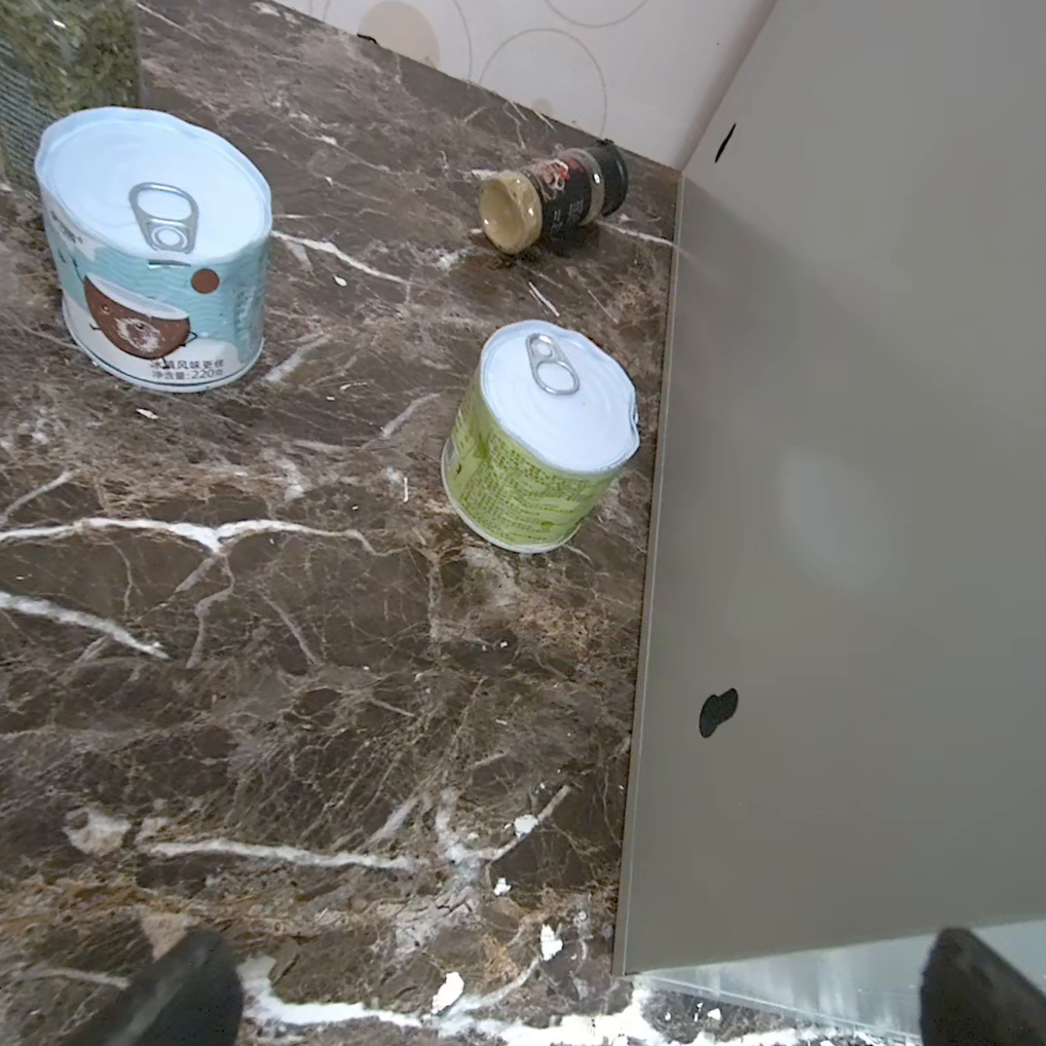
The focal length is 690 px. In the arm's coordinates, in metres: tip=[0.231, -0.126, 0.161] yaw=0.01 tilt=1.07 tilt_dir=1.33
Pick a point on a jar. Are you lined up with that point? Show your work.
Jar: pixel (52, 19)
Spot straight below the gripper: (356, 1017)
Offset right in the picture: about -0.160 m
Offset up in the picture: about 0.277 m
Picture right, in the arm's axes = (cos(yaw), sin(yaw)) = (cos(0.01), sin(0.01)) = (1.000, 0.010)
Picture up, in the arm's axes = (-sin(yaw), cos(yaw)) = (-0.010, 1.000)
Move = offset right * picture right + offset up * picture up = -0.160 * (1.000, 0.010) + 0.277 * (-0.010, 1.000) = (-0.163, 0.275) m
Target = tip + move = (0.231, -0.126) + (-0.163, 0.275) = (0.068, 0.149) m
Distance to move = sqrt((-0.163)^2 + 0.275^2) = 0.320 m
Lined up (within 0.02 m)? 0.320 >= 0.02, so no
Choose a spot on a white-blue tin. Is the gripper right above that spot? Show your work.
White-blue tin: pixel (155, 198)
Spot straight below the gripper: (356, 1017)
Offset right in the picture: about -0.119 m
Offset up in the picture: about 0.236 m
Picture right, in the arm's axes = (cos(yaw), sin(yaw)) = (cos(0.01), sin(0.01)) = (1.000, 0.010)
Picture up, in the arm's axes = (-sin(yaw), cos(yaw)) = (-0.010, 1.000)
Move = offset right * picture right + offset up * picture up = -0.119 * (1.000, 0.010) + 0.236 * (-0.010, 1.000) = (-0.121, 0.235) m
Target = tip + move = (0.231, -0.126) + (-0.121, 0.235) = (0.110, 0.109) m
Distance to move = sqrt((-0.121)^2 + 0.235^2) = 0.264 m
Lined up (within 0.02 m)? 0.264 >= 0.02, so no
